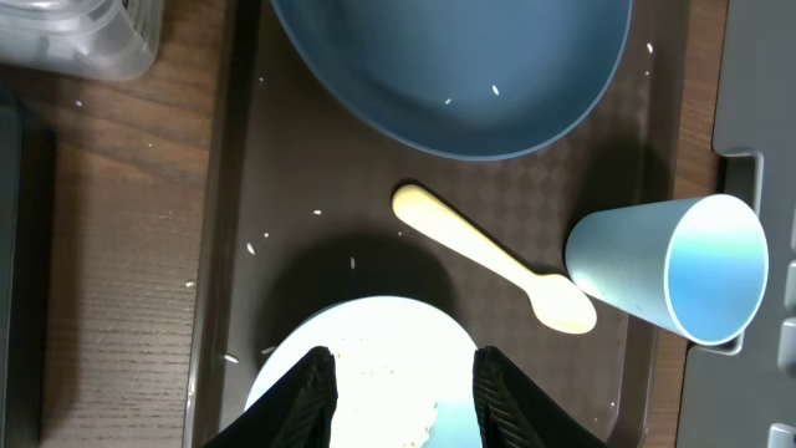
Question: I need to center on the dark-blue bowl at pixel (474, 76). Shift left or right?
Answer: Right

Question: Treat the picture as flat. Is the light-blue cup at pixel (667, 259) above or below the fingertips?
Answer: Above

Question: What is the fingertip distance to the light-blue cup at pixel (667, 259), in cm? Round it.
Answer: 16cm

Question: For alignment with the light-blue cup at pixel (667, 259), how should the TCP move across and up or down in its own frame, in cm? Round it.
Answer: Right 13cm, down 3cm

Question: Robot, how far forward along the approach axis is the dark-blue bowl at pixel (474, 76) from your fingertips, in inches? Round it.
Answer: 7in

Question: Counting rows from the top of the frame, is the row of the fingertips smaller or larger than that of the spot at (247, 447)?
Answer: Smaller

